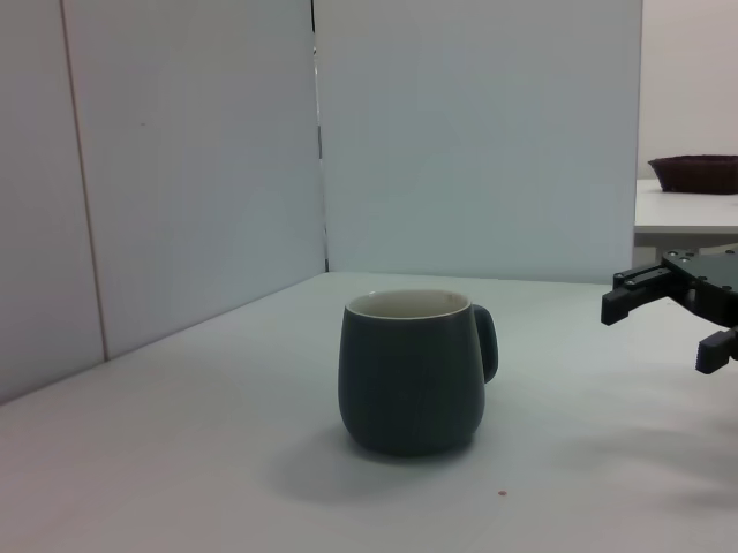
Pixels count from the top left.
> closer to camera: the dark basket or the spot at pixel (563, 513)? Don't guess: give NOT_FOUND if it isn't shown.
The spot at pixel (563, 513)
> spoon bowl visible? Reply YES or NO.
NO
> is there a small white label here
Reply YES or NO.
NO
